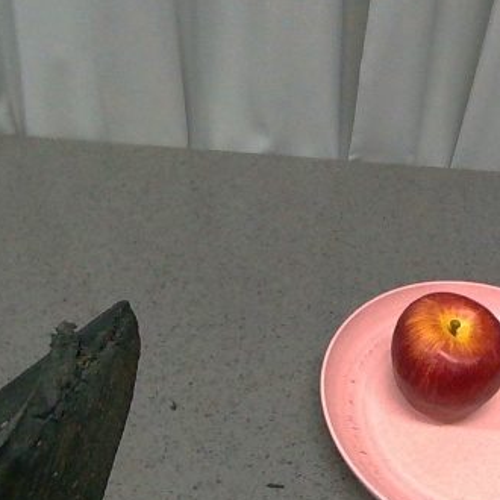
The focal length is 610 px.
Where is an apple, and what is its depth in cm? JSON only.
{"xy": [450, 355], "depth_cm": 38.7}
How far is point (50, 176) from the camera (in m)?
0.674
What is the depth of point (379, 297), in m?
0.486
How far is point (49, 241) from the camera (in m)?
0.578
